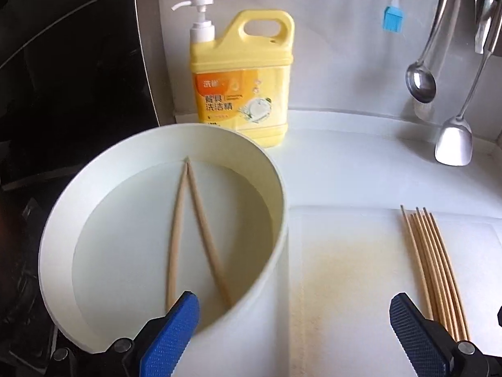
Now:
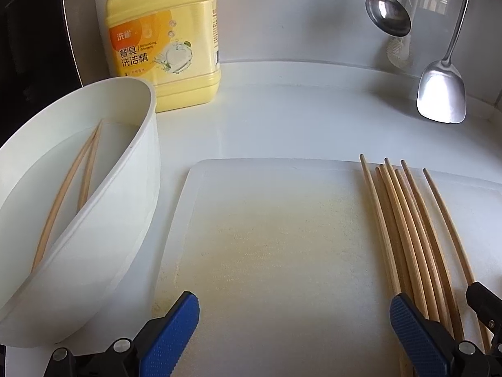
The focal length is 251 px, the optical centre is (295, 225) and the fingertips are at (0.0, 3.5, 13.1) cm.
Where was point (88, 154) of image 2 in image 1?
[189, 188]
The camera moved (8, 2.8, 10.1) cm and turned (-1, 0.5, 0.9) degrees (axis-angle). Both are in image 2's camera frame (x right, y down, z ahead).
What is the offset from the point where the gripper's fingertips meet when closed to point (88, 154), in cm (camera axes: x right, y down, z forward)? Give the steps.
Same point in image 1: (189, 188)
Lens distortion: too large to triangulate
Estimated depth ≈ 18.4 cm
Right of the camera ≈ -21.3 cm
Down from the camera ≈ -7.2 cm
From the fingertips = (right, down, depth) - fingertips = (-21.3, -7.2, 18.4) - (0.0, 3.5, 13.1) = (-21.3, -10.7, 5.3) cm
Would closing now pinch that exact spot? no
